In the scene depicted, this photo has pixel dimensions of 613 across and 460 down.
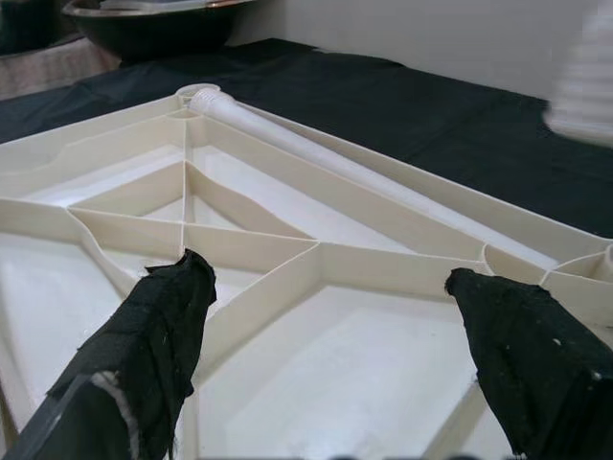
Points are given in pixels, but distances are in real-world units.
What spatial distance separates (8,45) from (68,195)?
2.555 feet

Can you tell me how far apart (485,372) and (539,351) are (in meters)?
0.020

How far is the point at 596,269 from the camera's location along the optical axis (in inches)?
9.07

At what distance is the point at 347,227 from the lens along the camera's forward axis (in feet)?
0.997

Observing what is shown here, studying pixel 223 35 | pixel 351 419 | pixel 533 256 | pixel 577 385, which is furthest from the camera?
pixel 223 35

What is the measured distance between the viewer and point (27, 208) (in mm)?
290

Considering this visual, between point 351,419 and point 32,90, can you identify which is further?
point 32,90

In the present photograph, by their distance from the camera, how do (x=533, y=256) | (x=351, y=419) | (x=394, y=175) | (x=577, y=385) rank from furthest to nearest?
1. (x=394, y=175)
2. (x=533, y=256)
3. (x=351, y=419)
4. (x=577, y=385)

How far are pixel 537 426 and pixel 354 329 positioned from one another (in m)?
0.167

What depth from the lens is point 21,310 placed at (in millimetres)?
247

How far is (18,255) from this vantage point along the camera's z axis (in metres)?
0.291

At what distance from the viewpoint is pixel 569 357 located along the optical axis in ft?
0.207

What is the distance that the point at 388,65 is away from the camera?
27.15 inches

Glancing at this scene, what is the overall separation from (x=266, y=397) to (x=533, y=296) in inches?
6.17

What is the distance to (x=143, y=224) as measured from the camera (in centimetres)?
27.4

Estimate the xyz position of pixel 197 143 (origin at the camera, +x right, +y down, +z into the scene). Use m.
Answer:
(-0.123, -0.096, 0.417)

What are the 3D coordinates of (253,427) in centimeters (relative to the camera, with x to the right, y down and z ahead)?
(-2.8, 9.4, 18.7)

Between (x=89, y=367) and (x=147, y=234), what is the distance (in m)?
0.234

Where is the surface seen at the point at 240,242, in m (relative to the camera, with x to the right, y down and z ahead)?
(-0.048, 0.007, 0.261)

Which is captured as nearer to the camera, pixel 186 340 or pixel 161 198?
pixel 186 340

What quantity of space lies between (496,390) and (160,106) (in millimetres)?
466

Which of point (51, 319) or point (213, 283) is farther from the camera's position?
point (51, 319)

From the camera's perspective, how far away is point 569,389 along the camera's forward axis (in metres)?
0.062
